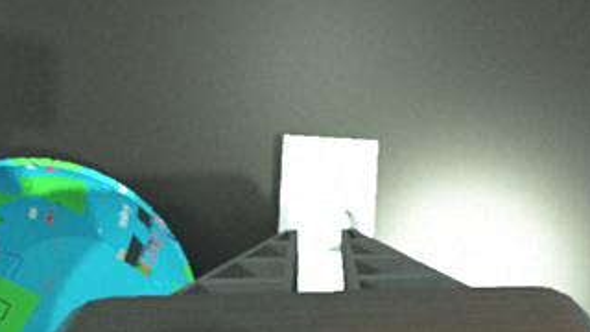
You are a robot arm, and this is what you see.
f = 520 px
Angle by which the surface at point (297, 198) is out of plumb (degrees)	90°
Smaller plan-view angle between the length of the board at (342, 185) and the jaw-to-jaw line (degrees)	86°
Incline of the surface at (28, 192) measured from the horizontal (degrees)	53°
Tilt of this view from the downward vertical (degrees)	4°
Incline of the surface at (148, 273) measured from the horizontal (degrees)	42°
